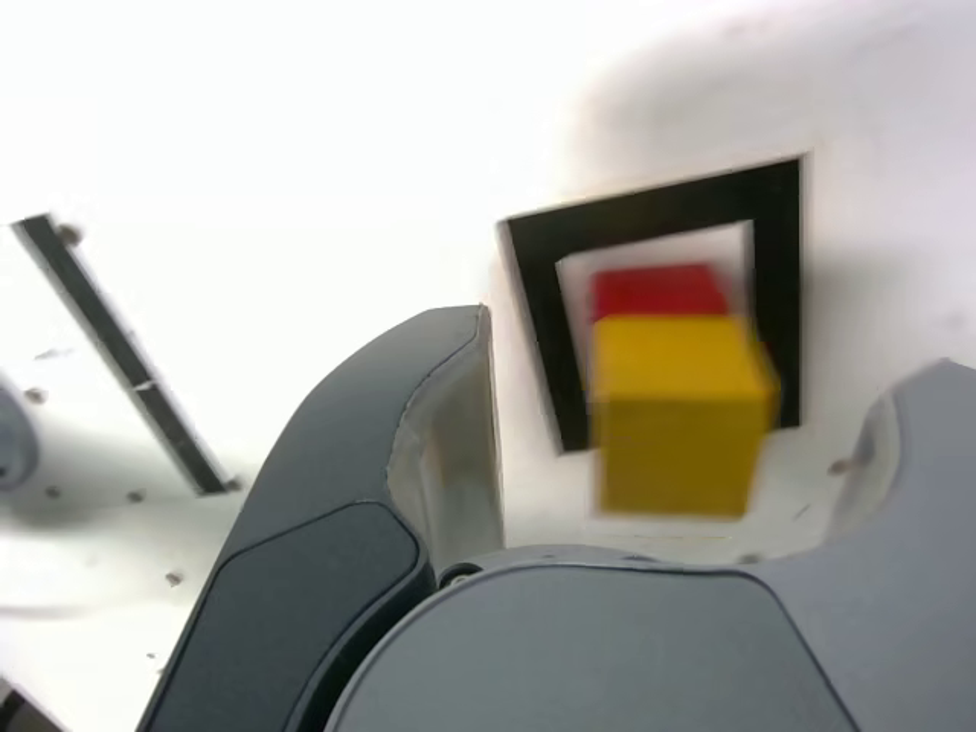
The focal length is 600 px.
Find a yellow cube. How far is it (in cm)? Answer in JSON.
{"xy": [677, 414], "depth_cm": 14.5}
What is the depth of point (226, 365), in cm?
25.8
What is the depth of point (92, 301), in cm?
25.0
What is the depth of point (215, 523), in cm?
31.7
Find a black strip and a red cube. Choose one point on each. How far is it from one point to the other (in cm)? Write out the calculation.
Black strip: at (122, 356), depth ≈ 26.3 cm
Red cube: at (658, 292), depth ≈ 19.0 cm
Difference across the image ≈ 21.7 cm
Depth difference = 26.3 − 19.0 = 7.3 cm
Straight-line distance = √(difference across the image² + depth difference²) = √(21.7² + 7.3²) = 22.9 cm
